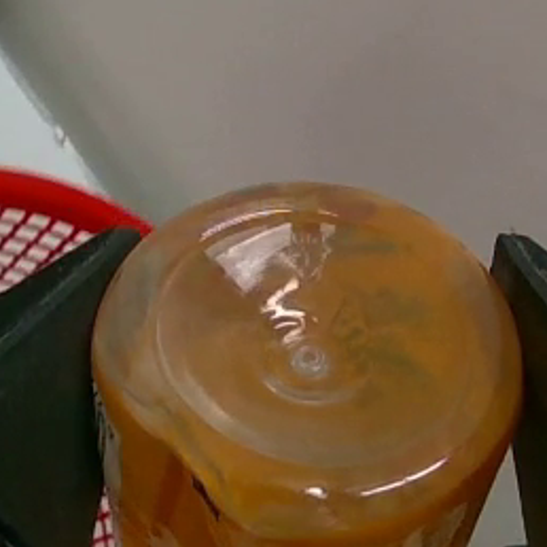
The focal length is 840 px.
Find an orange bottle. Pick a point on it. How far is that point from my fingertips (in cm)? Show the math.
Where the fingertips would meet: pixel (314, 250), depth: about 14.9 cm
Orange bottle: pixel (306, 359), depth: about 10.7 cm
Forward = object depth - fingertip depth = 10.7 - 14.9 = -4.2 cm
Right of the fingertips: about 0.0 cm
Down from the fingertips: about 0.9 cm
Straight-line distance = sqrt(forward^2 + right^2 + down^2) = sqrt((-4.2)^2 + 0.0^2 + 0.9^2) = 4.3 cm
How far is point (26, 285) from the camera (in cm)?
11.3
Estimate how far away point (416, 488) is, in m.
0.095
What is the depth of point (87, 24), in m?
0.678
